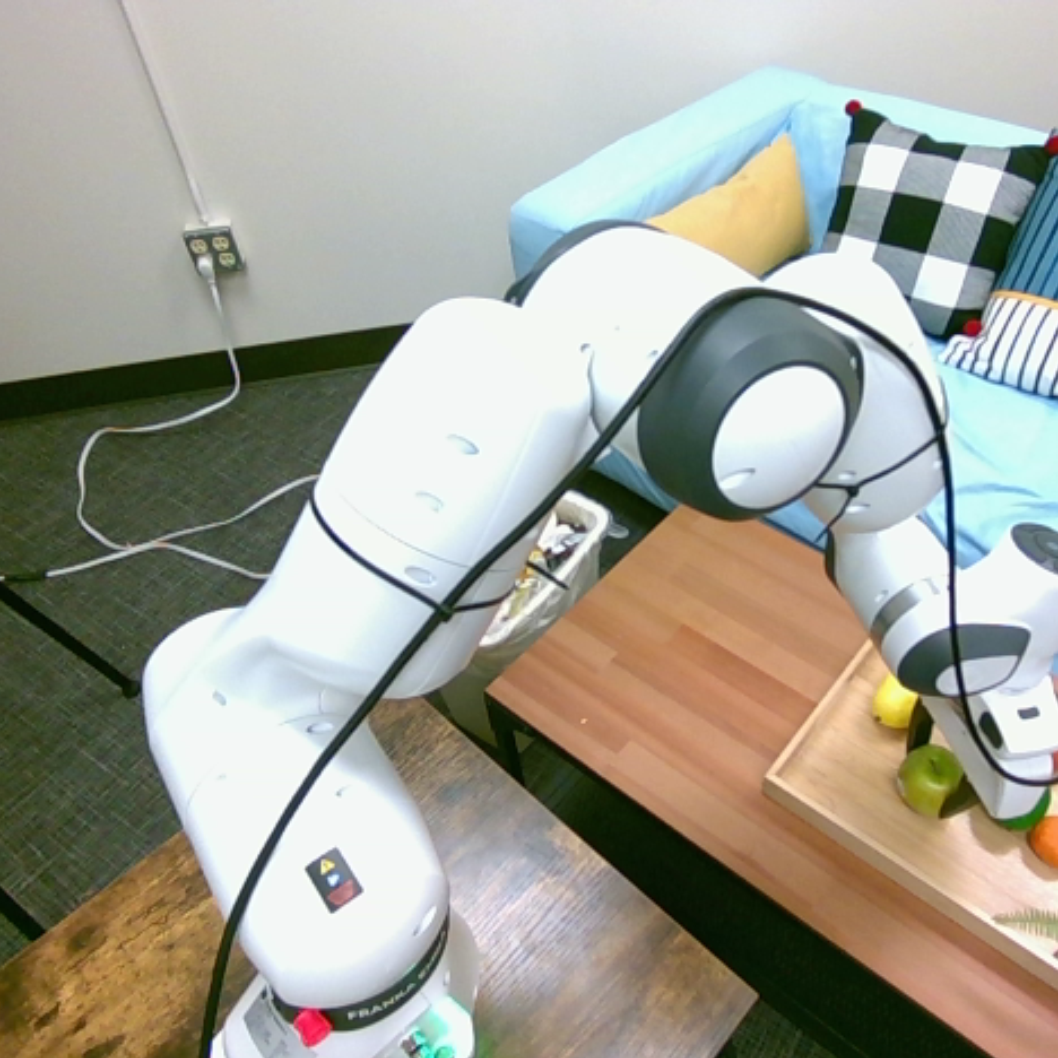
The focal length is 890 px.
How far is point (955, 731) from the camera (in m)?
0.858
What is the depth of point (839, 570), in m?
0.775
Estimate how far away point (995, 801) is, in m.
0.799
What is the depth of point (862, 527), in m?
0.560
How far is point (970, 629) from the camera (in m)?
0.682
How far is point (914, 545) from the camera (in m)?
0.745
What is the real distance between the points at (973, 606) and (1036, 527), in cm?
9.2
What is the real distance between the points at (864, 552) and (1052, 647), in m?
0.168
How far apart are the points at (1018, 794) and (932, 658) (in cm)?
18.5
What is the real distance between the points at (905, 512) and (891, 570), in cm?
19.9
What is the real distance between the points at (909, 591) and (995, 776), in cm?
21.6
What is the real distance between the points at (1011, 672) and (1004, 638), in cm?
4.3
